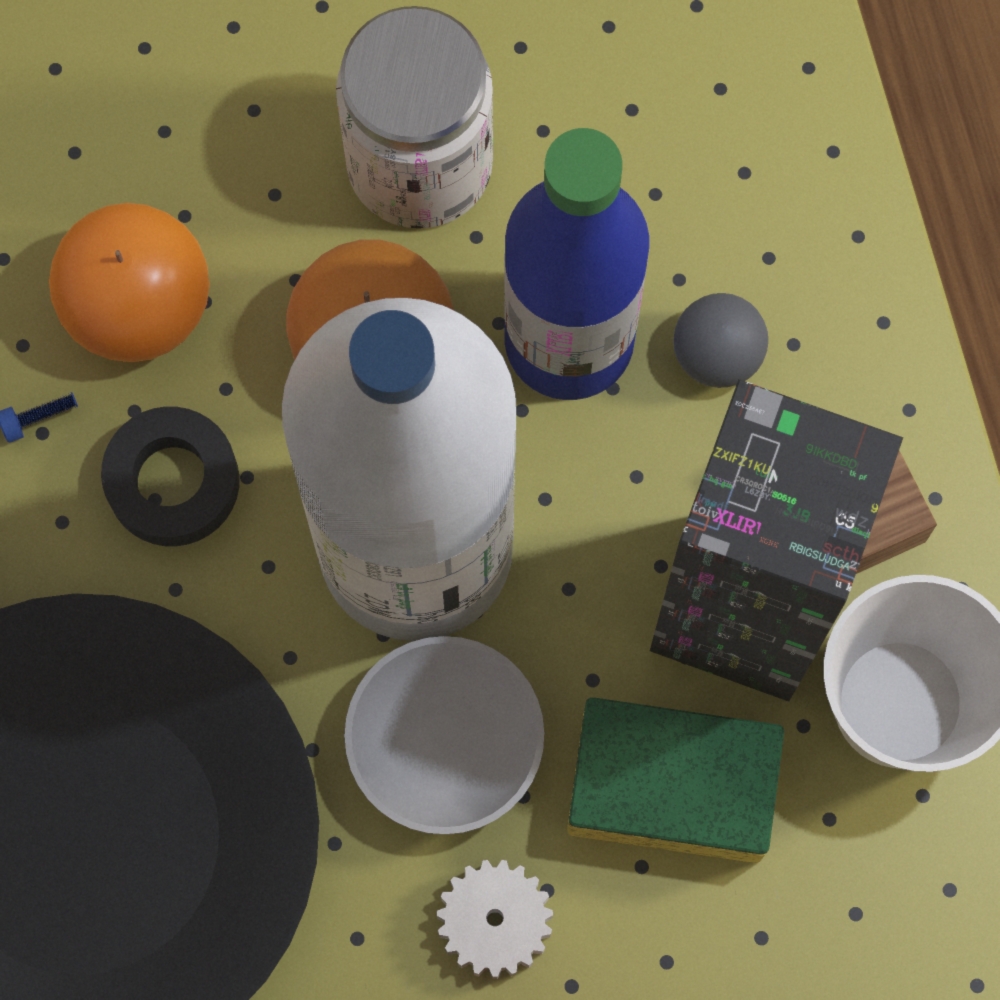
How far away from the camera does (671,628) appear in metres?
1.261

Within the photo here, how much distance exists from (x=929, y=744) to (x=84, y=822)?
0.375 m

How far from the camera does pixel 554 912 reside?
4.261ft

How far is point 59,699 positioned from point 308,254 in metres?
0.235

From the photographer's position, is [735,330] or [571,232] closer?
[571,232]

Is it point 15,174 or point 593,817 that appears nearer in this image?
point 593,817

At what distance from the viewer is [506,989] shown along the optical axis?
4.235 ft

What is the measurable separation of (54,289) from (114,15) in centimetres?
15.8

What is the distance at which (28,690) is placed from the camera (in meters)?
1.314

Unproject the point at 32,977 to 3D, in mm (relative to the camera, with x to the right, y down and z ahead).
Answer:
(-203, 208, 1286)

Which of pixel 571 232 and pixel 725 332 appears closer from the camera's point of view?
pixel 571 232

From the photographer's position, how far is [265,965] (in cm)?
127.1

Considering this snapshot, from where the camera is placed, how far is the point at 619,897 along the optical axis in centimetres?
130.0

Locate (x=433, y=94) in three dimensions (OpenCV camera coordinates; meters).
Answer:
(-0.028, -0.174, 1.267)

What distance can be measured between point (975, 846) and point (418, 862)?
24.6 cm

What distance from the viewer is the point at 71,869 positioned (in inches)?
51.14

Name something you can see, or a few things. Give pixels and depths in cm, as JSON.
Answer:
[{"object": "bottle", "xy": [574, 271], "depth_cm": 119.7}, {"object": "sponge", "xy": [676, 780], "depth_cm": 127.4}]

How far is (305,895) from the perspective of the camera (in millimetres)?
1278
